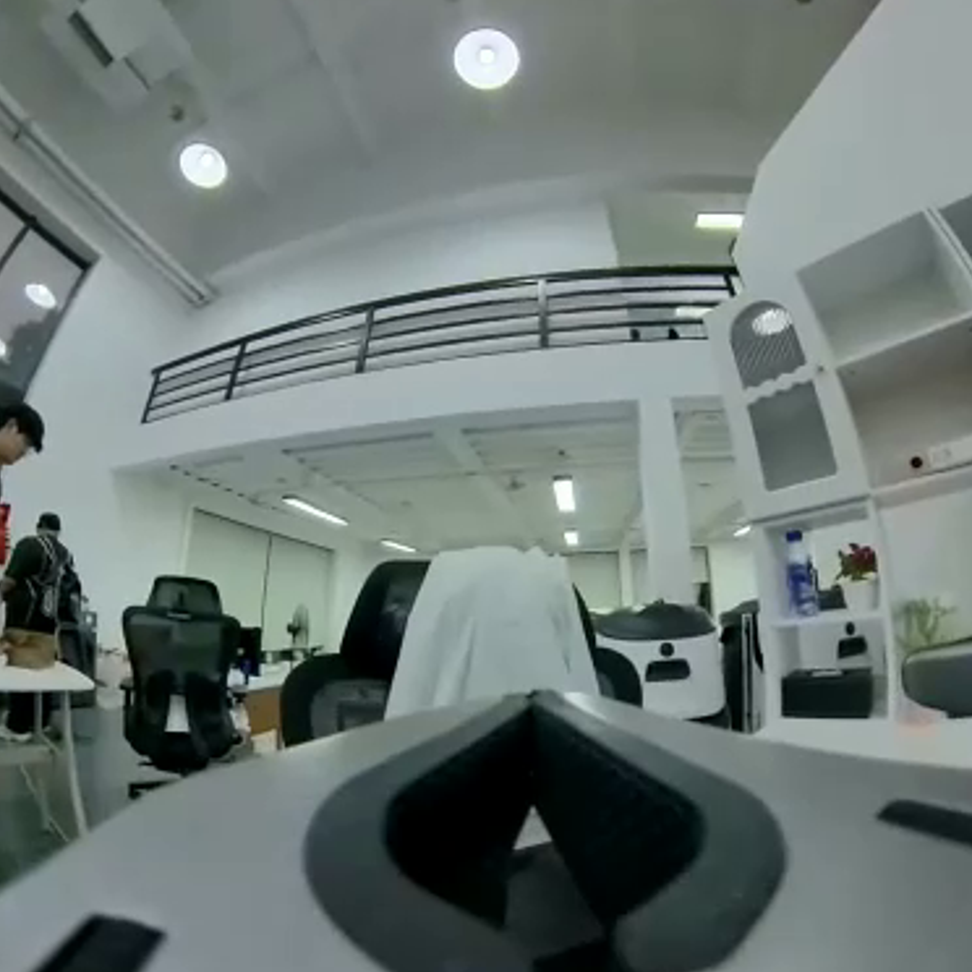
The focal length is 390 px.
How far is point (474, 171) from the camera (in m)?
3.225
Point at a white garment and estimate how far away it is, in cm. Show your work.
Pixel: (492, 625)
Opposite edges: (402, 636), (581, 616)
Apparent size = √((581 - 402)² + (636 - 616)²) = 180 px
True size ≈ 24.4 cm
Depth = focal length · true size / apparent size = 390 · 24.4 / 180 = 52.9 cm
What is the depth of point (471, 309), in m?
3.103
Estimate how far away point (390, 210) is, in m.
3.478
